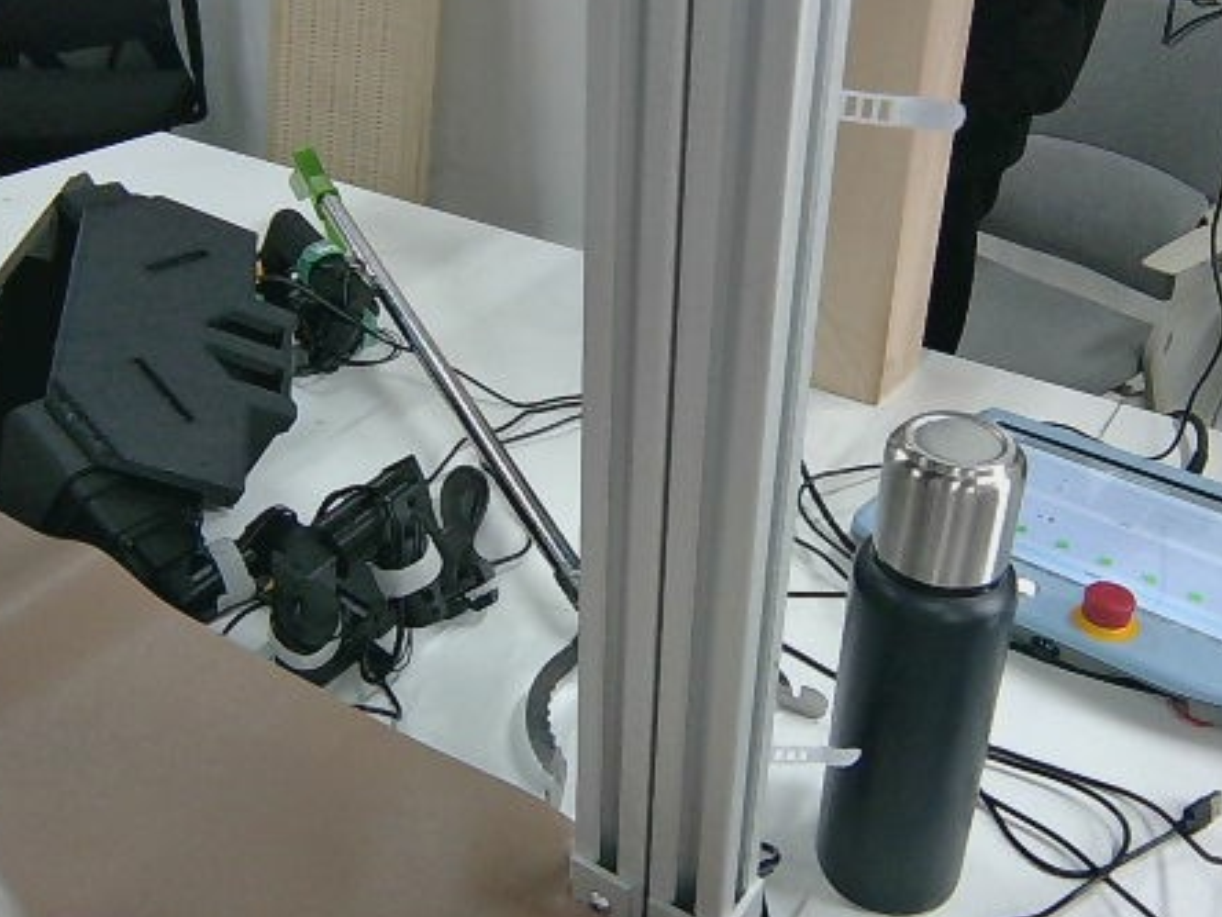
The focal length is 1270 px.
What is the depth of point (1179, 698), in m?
0.720
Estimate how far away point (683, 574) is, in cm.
38.9
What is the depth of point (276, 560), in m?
0.662
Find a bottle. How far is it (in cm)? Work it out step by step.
Position in the image: (934, 585)
Edge pixels: (843, 651), (999, 673)
Span in pixels = sqrt((999 - 843)^2 + (673 - 651)^2) = 158 px
True span ≈ 6.6 cm
Depth = focal length * true span / span in pixels = 1270 * 6.6 / 158 = 53.1 cm
